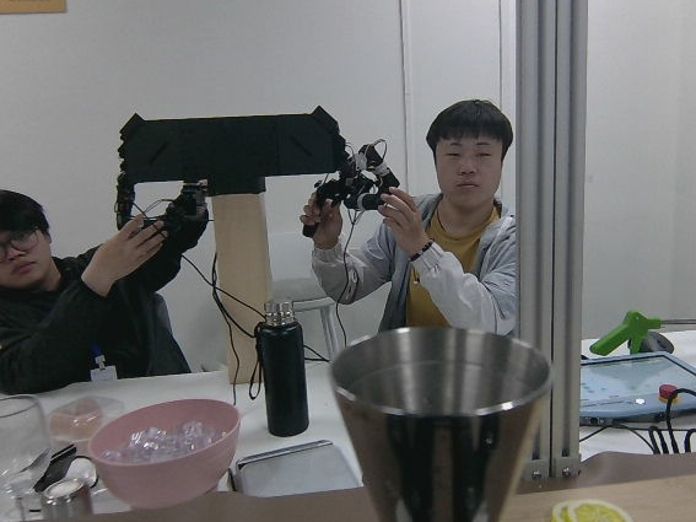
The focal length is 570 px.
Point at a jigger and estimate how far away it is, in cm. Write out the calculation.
Location: (451, 446)
Edge pixels: (352, 442), (532, 442)
Size in pixels = 532 − 352 = 180 px
Real size ≈ 4.2 cm
Distance = focal length × real size / size in pixels = 570 × 4.2 / 180 = 13.3 cm
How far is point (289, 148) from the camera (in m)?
1.126
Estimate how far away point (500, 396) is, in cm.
17.9
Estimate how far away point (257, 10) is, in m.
2.296
